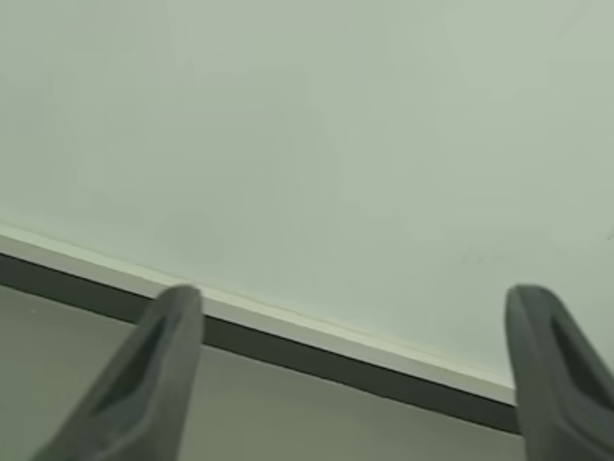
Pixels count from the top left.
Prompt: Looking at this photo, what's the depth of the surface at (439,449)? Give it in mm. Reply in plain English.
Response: The camera is 822 millimeters from the surface at (439,449).

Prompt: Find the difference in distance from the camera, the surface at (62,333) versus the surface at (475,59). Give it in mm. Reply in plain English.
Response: 112 millimeters behind.

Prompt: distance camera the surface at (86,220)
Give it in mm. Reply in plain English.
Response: The surface at (86,220) sits about 743 millimeters away.

